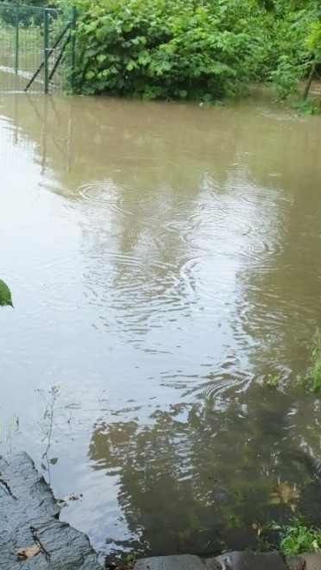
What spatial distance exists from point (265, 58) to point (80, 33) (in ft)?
22.7

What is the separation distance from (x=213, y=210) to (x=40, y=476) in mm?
5889

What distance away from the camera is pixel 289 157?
39.6 ft

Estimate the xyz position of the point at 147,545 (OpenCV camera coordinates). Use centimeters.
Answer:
(-6, 128, 332)

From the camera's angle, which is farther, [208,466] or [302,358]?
[302,358]

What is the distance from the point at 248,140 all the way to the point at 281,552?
11.0 metres

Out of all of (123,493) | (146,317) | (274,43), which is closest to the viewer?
(123,493)

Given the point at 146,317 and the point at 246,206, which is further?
the point at 246,206

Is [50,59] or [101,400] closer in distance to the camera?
[101,400]

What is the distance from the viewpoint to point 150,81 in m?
17.0

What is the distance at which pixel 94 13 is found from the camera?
16.0 meters

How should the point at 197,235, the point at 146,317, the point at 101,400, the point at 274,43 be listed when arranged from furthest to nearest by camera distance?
the point at 274,43 > the point at 197,235 > the point at 146,317 > the point at 101,400

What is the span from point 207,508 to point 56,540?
121cm

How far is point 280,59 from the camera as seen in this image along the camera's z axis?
19324mm

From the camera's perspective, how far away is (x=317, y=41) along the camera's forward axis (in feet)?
30.9

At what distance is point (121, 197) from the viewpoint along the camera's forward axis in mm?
8642

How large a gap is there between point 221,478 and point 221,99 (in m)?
15.3

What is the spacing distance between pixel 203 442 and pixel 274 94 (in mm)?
17810

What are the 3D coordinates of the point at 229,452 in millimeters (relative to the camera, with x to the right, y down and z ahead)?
(420, 1018, 4077)

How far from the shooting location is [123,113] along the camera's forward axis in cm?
1482

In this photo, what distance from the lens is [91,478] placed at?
149 inches

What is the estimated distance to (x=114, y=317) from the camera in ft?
18.1

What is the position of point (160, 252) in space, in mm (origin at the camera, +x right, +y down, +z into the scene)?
(1, -338, 6972)
